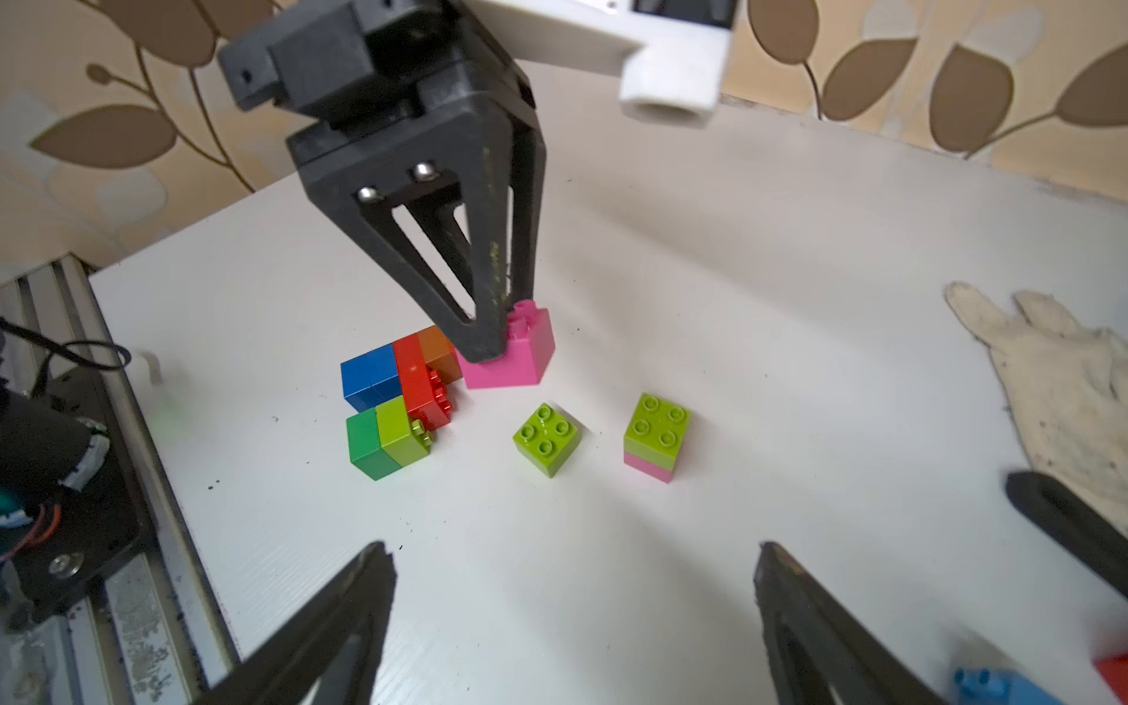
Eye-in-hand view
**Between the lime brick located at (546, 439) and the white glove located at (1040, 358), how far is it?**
13 in

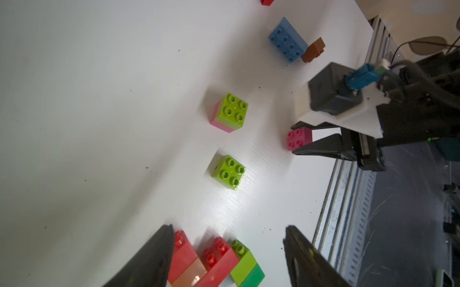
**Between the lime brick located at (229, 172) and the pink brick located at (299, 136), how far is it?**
5 in

